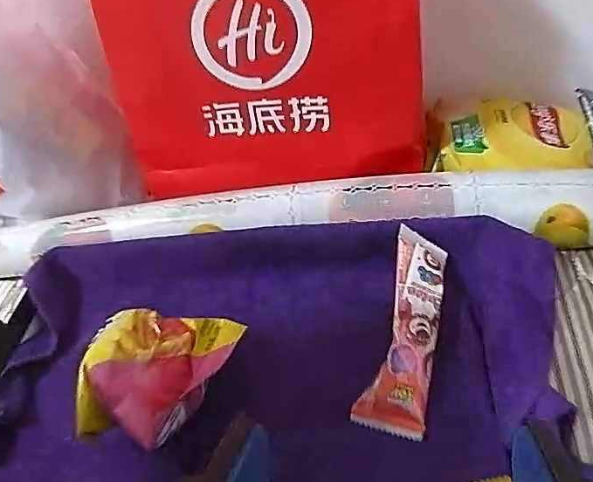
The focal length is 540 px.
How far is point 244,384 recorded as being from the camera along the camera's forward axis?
30.5cm

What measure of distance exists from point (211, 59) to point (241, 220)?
0.116 m

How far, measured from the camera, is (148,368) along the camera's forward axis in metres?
0.259

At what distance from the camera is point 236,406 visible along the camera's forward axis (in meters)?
0.293

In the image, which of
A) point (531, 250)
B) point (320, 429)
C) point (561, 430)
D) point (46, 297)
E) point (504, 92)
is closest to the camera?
point (561, 430)

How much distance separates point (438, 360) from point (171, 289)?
0.193 meters

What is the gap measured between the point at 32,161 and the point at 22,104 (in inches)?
1.91

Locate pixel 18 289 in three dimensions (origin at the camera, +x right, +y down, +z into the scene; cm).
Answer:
(-24.8, 3.6, 43.0)

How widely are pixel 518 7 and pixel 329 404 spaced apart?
35.6 cm

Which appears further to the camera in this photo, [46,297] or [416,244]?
[46,297]

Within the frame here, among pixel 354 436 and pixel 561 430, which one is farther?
pixel 354 436

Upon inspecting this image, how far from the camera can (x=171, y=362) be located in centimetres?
26.9

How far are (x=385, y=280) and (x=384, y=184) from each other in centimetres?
6.7

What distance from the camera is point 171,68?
373 mm

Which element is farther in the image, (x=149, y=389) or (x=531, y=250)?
(x=531, y=250)

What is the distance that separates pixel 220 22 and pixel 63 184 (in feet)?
0.622

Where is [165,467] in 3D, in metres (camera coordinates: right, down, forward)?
(-0.074, 0.119, 0.266)

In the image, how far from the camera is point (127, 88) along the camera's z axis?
38.7 cm

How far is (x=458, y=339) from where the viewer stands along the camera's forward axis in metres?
0.294

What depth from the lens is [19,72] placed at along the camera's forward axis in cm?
37.5

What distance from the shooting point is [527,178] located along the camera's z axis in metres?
0.348

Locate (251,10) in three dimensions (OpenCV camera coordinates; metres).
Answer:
(-0.034, -0.153, 0.336)

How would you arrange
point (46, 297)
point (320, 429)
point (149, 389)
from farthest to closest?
point (46, 297), point (320, 429), point (149, 389)
